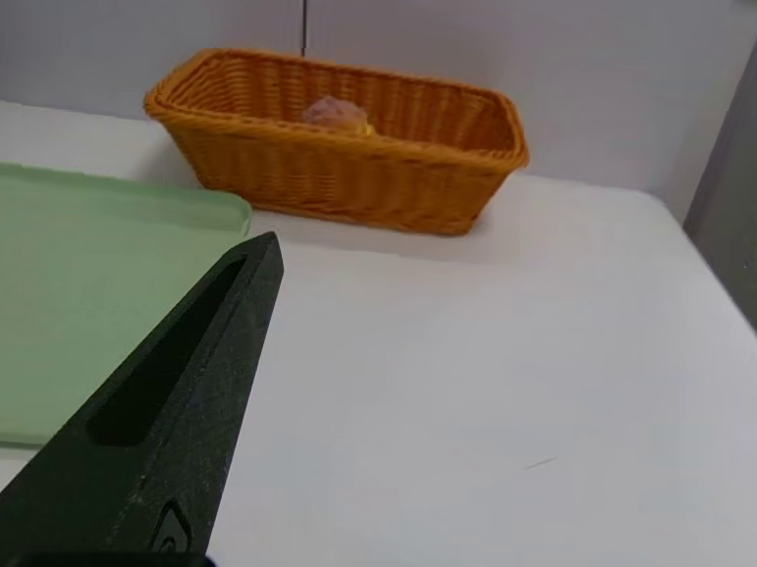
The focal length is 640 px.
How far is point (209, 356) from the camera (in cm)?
8.5
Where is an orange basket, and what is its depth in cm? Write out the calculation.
Position in the image: (410, 179)
Edge pixels: (145, 110), (512, 171)
Apparent size = sqrt((512 - 145)^2 + (171 - 110)^2) = 372 px
Actual size: about 26.7 cm
Depth = focal length * actual size / apparent size = 640 * 26.7 / 372 = 45.9 cm
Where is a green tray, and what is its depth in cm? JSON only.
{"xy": [14, 267], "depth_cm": 40.1}
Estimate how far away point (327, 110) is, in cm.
55.4
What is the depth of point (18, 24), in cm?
58.8
